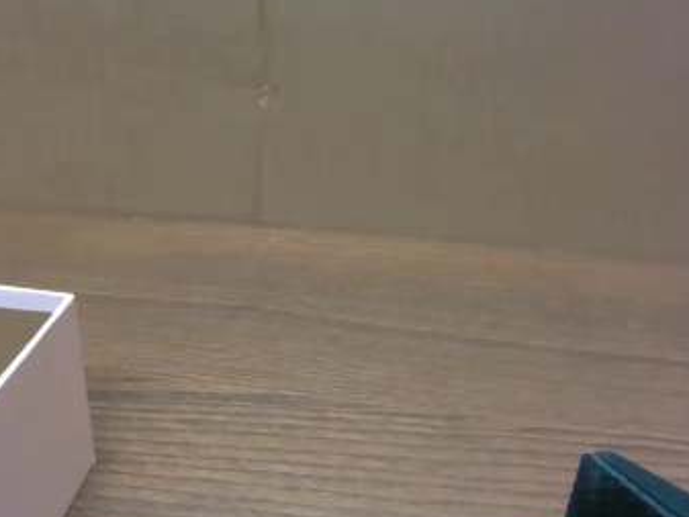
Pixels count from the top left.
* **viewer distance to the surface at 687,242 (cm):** 63.6
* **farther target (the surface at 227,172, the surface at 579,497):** surface at 227,172
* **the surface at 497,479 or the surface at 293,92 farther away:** surface at 293,92
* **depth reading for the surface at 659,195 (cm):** 61.8
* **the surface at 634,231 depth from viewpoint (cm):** 63.4
